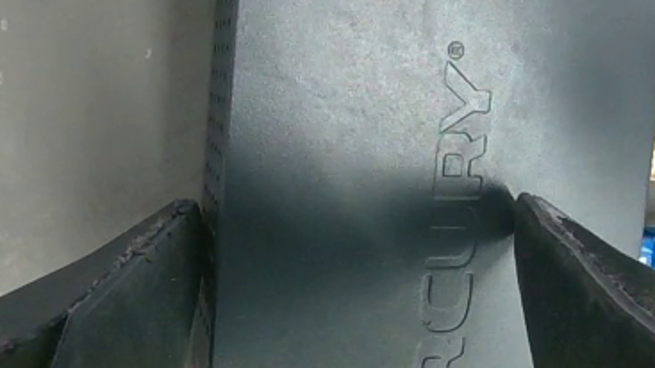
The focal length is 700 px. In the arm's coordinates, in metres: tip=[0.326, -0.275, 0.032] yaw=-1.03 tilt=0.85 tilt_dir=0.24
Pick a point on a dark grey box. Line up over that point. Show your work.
Dark grey box: pixel (420, 70)
Spot straight below the gripper: (356, 215)
Error right in the image ≈ 0.010 m
Error up in the image ≈ 0.031 m
Image right, in the arm's axes = (cos(yaw), sin(yaw)) = (cos(-1.03), sin(-1.03)) = (0.515, -0.857)
Image up, in the arm's axes = (-sin(yaw), cos(yaw)) = (0.857, 0.515)
Move = error right × image right + error up × image up = 0.010 × (0.515, -0.857) + 0.031 × (0.857, 0.515) = (0.032, 0.007) m
Target = tip + move = (0.326, -0.275) + (0.032, 0.007) = (0.358, -0.268) m
Length of the move = √(0.032² + 0.007²) = 0.033 m
Lined up before the move (within 0.02 m)? 0.033 ≥ 0.02, so no
